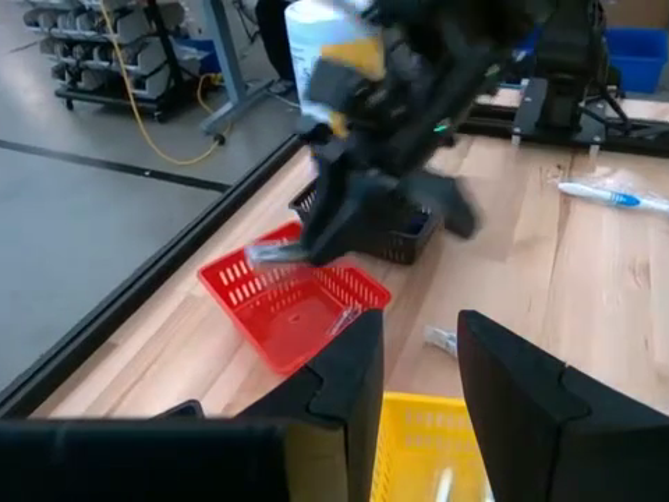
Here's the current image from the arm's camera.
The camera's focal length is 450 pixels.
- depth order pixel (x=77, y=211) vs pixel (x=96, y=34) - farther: Pixel (x=96, y=34).
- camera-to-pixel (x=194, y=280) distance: 500 millimeters.
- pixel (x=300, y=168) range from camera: 651 millimeters.
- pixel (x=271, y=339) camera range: 422 millimeters.
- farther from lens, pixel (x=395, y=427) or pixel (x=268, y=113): Pixel (x=268, y=113).
